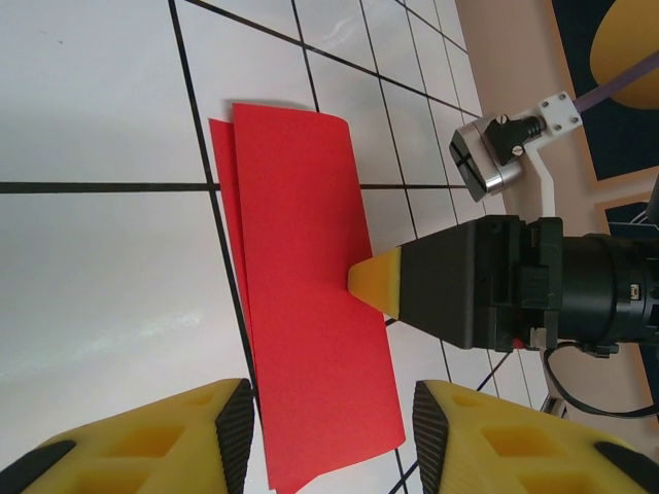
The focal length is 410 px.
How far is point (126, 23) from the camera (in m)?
0.177
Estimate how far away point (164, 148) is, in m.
0.180
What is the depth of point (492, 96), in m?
0.641
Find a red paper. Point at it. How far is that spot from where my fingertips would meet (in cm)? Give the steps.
Where the fingertips would meet: pixel (333, 397), depth ≈ 9.4 cm
Red paper: pixel (331, 409), depth ≈ 22.5 cm
Ahead = object depth − fingertip depth = 22.5 − 9.4 = 13.1 cm
Right of the fingertips ≈ 0.0 cm
Down from the fingertips ≈ 5.4 cm
Straight-line distance = √(ahead² + right² + down²) = √(13.1² + 0.0² + 5.4²) = 14.2 cm
